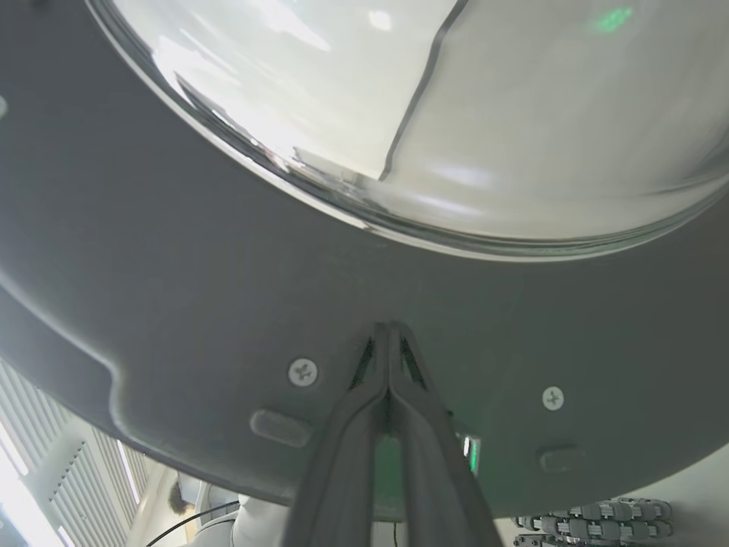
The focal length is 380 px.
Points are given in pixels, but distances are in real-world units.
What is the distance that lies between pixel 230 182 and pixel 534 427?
0.13 metres

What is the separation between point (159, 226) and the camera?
4.47 inches

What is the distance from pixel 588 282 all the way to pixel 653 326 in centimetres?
2.8

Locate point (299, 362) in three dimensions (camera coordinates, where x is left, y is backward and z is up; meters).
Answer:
(0.020, -0.115, -0.027)

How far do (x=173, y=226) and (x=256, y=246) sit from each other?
0.03 m

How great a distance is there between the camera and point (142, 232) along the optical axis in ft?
0.38

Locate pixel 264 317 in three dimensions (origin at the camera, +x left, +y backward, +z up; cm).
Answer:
(3.0, -11.5, -1.3)

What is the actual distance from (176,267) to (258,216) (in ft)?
0.09

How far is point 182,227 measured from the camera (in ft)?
0.37

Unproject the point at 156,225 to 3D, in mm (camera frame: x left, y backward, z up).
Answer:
(63, -114, 14)

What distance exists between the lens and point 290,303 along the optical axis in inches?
4.53

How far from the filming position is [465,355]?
0.12m

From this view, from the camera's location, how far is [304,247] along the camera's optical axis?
0.12m

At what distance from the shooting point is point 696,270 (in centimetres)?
13.8

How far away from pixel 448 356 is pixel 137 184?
0.11 meters

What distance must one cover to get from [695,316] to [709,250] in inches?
1.11

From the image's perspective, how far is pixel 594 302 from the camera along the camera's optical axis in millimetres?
130

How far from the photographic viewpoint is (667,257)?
0.459 ft
